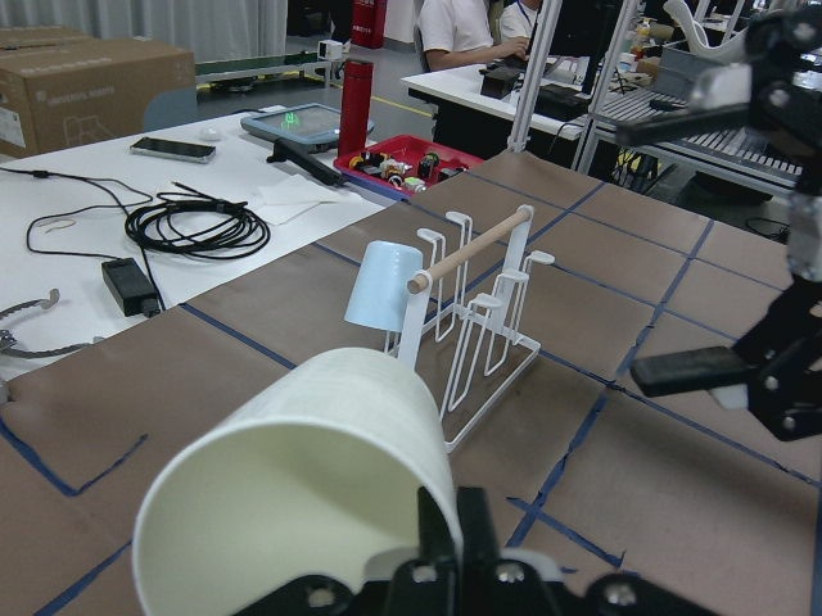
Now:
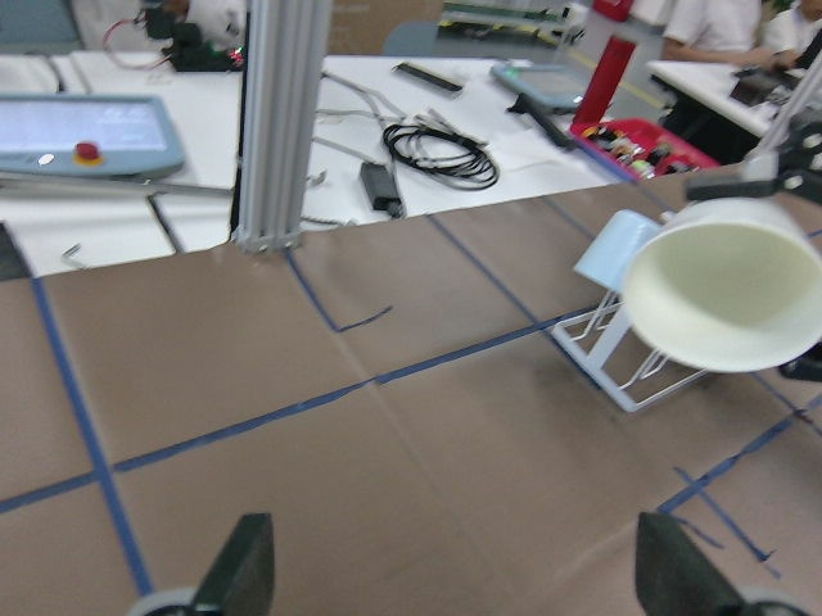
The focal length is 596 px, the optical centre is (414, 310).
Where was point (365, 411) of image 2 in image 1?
[125, 587]
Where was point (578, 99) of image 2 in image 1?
[336, 132]
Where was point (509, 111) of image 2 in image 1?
[269, 161]
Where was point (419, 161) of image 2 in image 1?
[175, 241]
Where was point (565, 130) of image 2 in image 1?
[330, 166]
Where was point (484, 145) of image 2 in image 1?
[244, 205]
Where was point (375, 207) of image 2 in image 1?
[127, 311]
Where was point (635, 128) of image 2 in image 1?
[399, 146]
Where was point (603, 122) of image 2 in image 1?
[366, 148]
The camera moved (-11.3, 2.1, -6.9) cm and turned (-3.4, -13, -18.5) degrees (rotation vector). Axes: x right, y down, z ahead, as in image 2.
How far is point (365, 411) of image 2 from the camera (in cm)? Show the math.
In image 1: (125, 587)
Lens distortion: small
Corrected for the turn = (125, 587) rotated by (3.4, 13, 18.5) degrees = (222, 450)
Parallax in x = 222 - 365 = -143 px
Pixels from centre = 222 - 414 = -192 px
Depth = (focal length × move right - pixels from centre × move ahead) / parallax = (596 × (-11.3) - (-192) × (-6.9)) / (-143) = (-6734.8 - 1324.8) / (-143) = -8059.6 / (-143) = 56.4 cm
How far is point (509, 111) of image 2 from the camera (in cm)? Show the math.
In image 1: (269, 161)
Lens distortion: small
Corrected for the turn = (269, 161) rotated by (3.4, 13, 18.5) degrees = (463, 110)
Parallax in x = 463 - 509 = -46 px
Pixels from centre = 463 - 414 = 49 px
Depth = (focal length × move right - pixels from centre × move ahead) / parallax = (596 × (-11.3) - 49 × (-6.9)) / (-46) = (-6734.8 - (-338.1)) / (-46) = -6396.7 / (-46) = 139.1 cm
